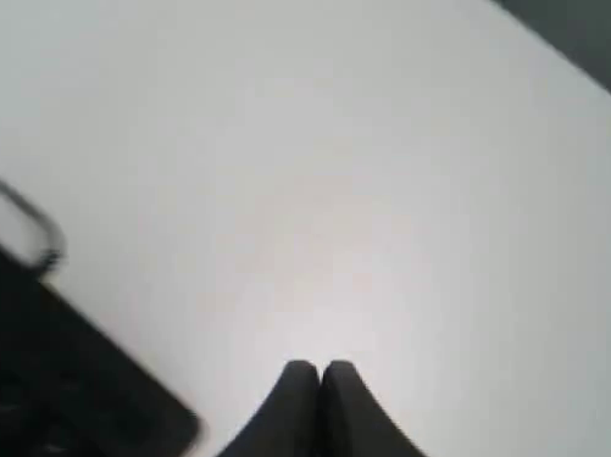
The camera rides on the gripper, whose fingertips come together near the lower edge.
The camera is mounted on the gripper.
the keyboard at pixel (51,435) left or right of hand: left
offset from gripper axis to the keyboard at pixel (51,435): 8.6 cm to the left, 4.6 cm down
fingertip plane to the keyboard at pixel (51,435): 6.6 cm
